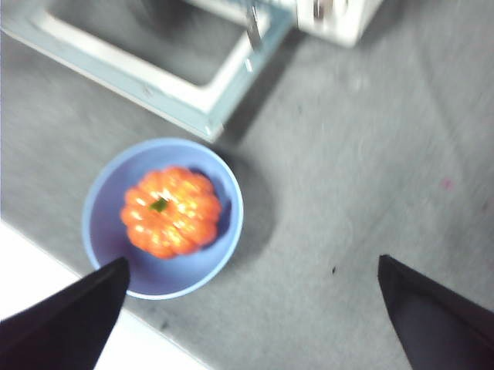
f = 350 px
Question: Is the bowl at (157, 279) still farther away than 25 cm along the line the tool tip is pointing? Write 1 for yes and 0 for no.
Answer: 0

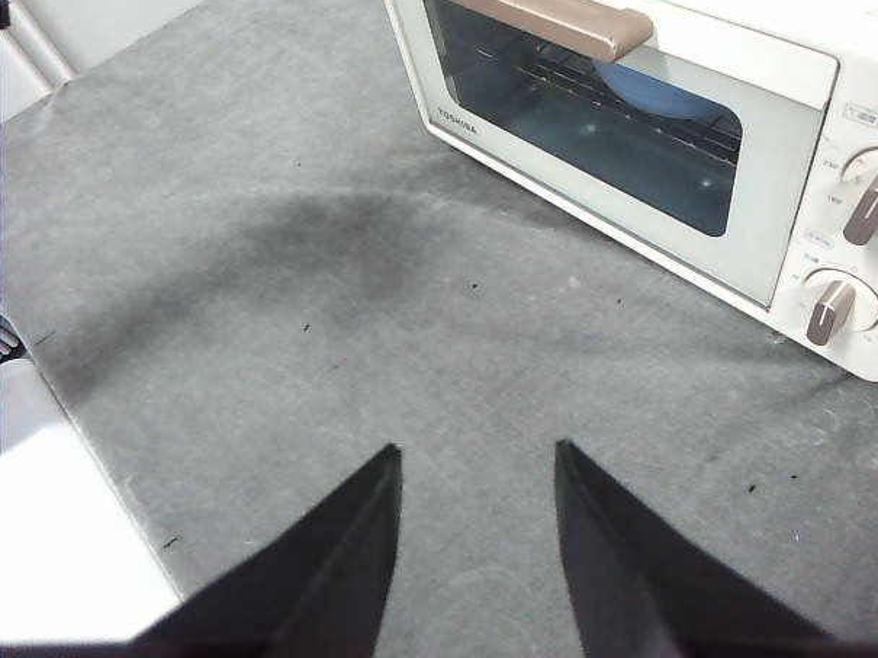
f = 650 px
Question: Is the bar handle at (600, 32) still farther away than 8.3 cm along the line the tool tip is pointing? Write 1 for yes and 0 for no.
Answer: 1

